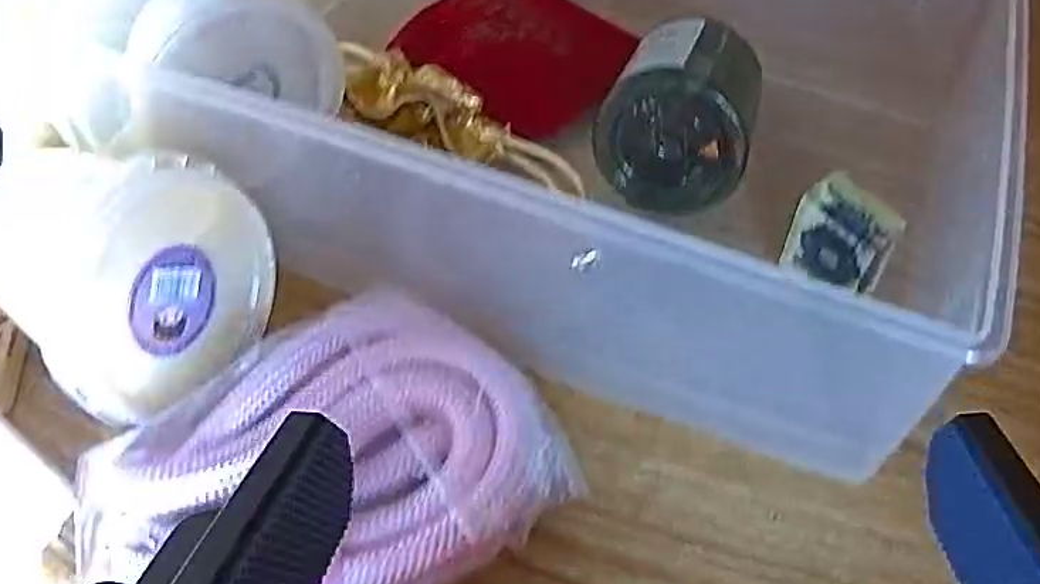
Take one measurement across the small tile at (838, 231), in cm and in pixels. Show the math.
Actual size ≈ 2.8 cm
Endpoints: (794, 209), (888, 256)
Size in pixels = sqrt((888 - 794)^2 + (256 - 209)^2) = 105 px
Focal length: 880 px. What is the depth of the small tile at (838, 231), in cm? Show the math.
Distance from the camera = focal length * actual size / size in pixels = 880 * 2.8 / 105 = 23.5 cm
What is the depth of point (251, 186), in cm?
20.7
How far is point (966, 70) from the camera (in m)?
0.268
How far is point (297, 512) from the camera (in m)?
0.089
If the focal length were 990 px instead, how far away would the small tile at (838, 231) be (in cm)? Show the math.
Distance from the camera = focal length * actual size / size in pixels = 990 * 2.8 / 105 = 26.4 cm
